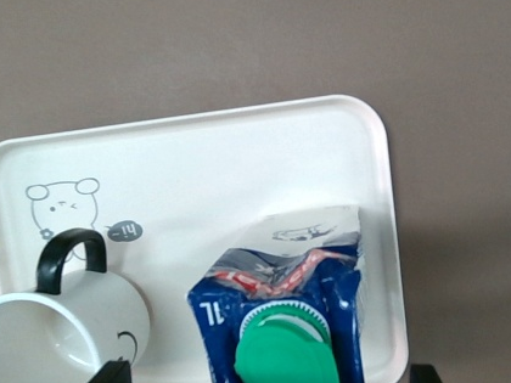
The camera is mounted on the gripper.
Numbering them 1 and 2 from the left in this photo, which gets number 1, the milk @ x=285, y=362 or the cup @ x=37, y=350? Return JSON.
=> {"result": "the cup"}
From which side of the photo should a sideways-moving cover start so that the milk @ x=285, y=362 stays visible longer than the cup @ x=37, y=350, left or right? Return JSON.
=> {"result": "left"}
